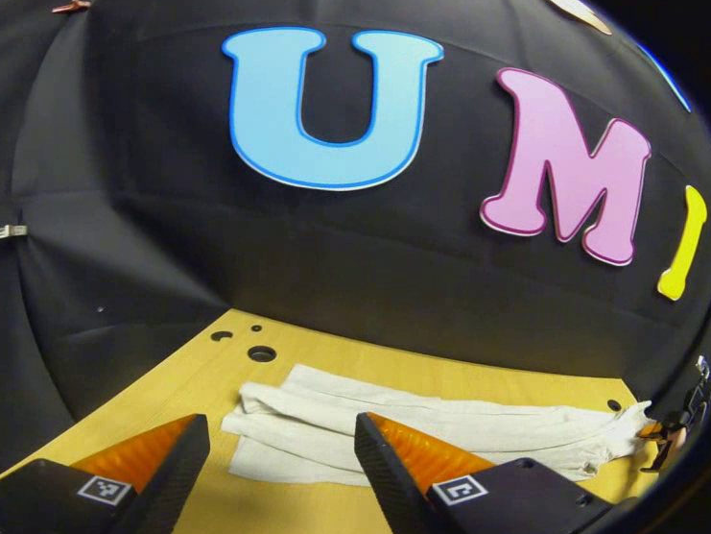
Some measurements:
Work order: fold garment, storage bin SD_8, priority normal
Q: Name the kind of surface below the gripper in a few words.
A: A light wooden tabletop
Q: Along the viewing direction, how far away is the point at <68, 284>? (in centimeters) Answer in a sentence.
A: That's 44.9cm.
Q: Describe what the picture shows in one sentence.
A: A gripper with orange-lined fingers is held over a pale cloth item lying on a wooden table, with large colorful letters on a black backdrop behind it.
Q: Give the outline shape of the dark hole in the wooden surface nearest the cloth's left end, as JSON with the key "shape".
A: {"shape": "round"}
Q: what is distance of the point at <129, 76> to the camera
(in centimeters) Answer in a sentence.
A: The depth is 36.9cm.
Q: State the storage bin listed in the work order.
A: SD_8
